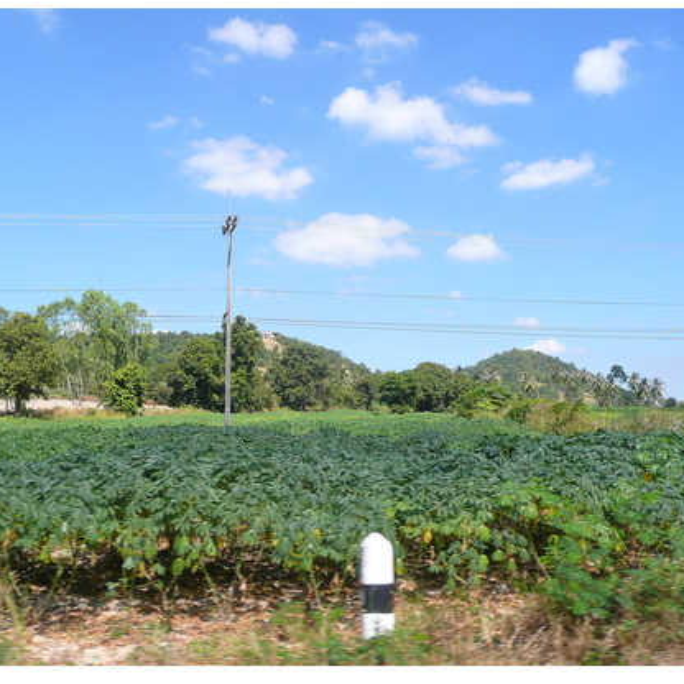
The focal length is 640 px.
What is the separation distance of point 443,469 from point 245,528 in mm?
2064

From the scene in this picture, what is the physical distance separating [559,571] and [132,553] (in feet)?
8.68

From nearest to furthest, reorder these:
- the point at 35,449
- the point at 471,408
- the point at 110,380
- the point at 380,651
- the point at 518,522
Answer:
the point at 380,651, the point at 518,522, the point at 35,449, the point at 471,408, the point at 110,380

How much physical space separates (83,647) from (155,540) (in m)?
0.75

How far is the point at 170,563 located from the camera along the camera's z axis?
15.9 feet

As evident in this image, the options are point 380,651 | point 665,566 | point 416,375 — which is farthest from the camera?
point 416,375

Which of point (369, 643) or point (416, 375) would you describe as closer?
point (369, 643)

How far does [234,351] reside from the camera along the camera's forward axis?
183 ft

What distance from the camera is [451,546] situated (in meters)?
4.35

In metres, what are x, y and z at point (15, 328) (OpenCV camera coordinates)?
(-24.85, -1.04, 48.15)

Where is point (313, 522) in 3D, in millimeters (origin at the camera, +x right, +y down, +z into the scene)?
(-178, 1105, 3944)

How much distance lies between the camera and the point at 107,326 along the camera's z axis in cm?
5446

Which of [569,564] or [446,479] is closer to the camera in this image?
[569,564]

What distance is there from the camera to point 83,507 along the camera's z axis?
3.95 meters

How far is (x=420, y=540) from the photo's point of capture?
4.72m

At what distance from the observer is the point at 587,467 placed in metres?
5.78

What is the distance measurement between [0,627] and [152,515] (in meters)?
1.23

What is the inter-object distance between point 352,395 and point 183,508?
2859 inches

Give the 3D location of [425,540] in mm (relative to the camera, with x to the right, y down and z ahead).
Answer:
(563, 1351, 4405)

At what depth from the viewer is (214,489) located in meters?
4.34

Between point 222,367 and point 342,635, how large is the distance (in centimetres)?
5315

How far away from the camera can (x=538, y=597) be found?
13.4 feet

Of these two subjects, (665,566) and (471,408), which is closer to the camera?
(665,566)
